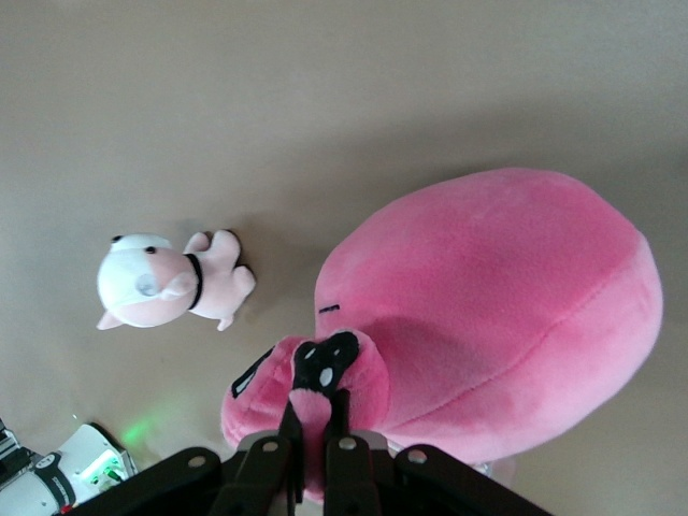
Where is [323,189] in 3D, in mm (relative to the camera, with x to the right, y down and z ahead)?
(-27, -81, 483)

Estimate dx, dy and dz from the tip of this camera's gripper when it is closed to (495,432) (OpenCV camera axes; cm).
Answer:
(7.4, 1.4, 1.3)

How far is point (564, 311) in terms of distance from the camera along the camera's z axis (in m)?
0.190

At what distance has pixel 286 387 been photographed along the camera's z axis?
16.3 cm

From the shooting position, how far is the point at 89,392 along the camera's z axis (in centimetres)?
101.9

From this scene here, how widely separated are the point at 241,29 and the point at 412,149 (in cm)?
23.5

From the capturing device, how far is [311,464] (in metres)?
0.128

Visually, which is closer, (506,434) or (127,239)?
(506,434)

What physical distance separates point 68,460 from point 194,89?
96.4 centimetres

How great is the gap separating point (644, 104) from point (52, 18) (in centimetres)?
73.6

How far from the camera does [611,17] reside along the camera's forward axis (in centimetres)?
30.8

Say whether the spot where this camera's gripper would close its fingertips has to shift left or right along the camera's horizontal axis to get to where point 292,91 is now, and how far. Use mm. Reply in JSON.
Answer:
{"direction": "left", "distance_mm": 48}

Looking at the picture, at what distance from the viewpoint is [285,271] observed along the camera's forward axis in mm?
558

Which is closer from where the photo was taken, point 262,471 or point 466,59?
point 262,471

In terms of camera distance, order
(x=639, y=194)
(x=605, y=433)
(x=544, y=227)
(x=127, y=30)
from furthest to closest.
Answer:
(x=127, y=30) > (x=605, y=433) > (x=639, y=194) > (x=544, y=227)

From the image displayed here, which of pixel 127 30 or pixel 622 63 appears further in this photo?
pixel 127 30

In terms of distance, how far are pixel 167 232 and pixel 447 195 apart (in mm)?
513

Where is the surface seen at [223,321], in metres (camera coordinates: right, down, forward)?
(-0.178, 0.090, 0.599)

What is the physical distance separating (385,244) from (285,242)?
32.2 cm

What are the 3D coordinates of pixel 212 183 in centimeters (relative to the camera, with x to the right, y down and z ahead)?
(-18.1, -10.3, 56.0)

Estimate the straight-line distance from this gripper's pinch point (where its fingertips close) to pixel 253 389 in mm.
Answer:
28

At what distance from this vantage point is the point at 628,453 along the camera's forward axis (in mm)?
432

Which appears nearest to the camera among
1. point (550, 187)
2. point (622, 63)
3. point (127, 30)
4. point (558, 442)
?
point (550, 187)

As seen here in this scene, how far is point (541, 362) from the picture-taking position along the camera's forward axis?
0.183 metres

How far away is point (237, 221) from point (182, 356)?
33.5cm

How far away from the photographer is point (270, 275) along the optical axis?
574 millimetres

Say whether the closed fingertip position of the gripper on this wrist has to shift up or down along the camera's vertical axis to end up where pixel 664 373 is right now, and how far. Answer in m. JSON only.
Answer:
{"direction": "down", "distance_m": 0.047}
